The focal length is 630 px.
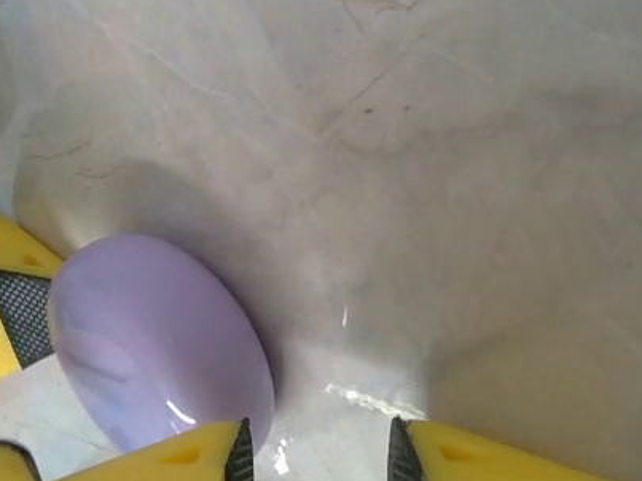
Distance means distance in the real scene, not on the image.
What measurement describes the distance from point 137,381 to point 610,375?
6.9cm

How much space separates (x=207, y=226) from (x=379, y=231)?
0.036 m

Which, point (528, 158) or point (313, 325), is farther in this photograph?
point (313, 325)

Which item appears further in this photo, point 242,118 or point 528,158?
point 242,118

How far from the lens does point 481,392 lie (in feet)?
0.280

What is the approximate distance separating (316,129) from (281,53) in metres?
0.011

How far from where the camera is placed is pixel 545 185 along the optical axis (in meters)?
0.067

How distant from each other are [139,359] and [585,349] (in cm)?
6.5

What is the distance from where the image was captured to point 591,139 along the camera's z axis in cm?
6.2

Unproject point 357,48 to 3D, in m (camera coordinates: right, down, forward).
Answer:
(0.004, -0.023, 0.073)

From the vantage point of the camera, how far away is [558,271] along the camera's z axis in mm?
70

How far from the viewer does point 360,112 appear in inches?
3.03

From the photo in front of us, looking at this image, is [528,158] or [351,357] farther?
[351,357]

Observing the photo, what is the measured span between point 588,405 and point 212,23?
0.069m

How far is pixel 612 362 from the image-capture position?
0.234 feet

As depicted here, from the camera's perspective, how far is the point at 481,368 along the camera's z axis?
8.3 cm

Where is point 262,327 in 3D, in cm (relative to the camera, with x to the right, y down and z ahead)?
(-1.0, 1.5, 11.0)

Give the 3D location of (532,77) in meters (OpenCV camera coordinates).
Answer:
(0.021, -0.016, 0.062)

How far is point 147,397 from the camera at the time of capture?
10.1 cm

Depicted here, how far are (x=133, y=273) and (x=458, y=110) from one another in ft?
0.200

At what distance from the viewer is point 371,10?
0.070m
